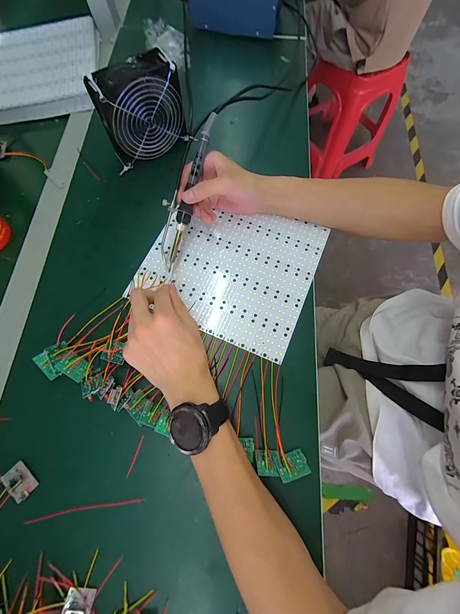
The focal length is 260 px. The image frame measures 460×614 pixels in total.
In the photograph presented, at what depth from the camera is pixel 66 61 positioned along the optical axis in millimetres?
505

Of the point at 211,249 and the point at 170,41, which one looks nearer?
the point at 211,249

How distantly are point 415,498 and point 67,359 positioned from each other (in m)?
0.514

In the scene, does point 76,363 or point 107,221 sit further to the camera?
point 107,221

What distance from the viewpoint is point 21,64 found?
505 millimetres

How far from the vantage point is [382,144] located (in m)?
1.410

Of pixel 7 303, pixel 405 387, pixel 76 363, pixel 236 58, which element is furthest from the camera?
pixel 236 58

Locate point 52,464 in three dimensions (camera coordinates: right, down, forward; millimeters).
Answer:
(-206, 182, 306)

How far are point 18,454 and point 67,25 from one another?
0.791 metres

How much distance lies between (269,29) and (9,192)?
605 mm

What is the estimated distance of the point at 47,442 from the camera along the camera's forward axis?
12.31 inches

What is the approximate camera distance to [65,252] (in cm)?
38.4

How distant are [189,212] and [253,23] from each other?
0.480 meters

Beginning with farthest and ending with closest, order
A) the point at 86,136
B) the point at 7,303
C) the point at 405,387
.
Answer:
1. the point at 86,136
2. the point at 405,387
3. the point at 7,303

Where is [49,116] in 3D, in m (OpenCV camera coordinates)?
(-0.333, -0.351, 0.484)

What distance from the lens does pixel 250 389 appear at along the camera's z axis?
341 millimetres

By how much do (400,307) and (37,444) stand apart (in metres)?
0.607

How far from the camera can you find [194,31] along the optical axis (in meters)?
0.547

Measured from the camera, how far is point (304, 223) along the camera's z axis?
412 millimetres

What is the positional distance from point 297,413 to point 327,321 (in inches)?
9.93

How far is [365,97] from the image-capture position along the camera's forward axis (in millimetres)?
1038

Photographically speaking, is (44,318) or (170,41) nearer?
(44,318)

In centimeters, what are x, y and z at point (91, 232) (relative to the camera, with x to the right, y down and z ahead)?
(-21.2, -11.4, 40.2)
